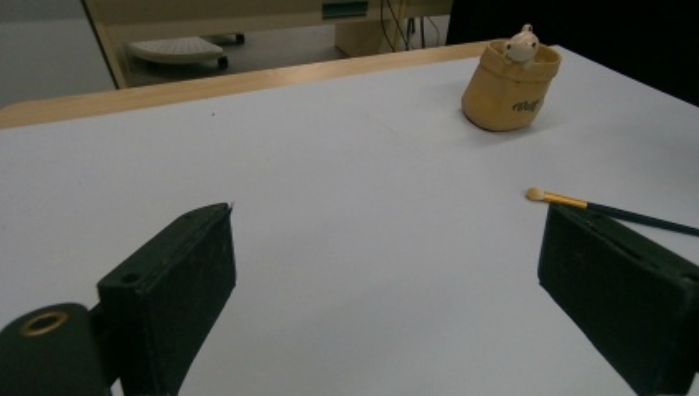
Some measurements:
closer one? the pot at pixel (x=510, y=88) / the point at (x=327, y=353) point at (x=327, y=353)
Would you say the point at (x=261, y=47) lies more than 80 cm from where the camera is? Yes.
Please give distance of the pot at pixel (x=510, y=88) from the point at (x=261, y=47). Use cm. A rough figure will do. 202
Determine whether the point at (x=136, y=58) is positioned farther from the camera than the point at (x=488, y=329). Yes.
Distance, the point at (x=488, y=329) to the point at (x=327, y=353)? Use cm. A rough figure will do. 10
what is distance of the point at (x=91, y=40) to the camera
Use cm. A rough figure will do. 115
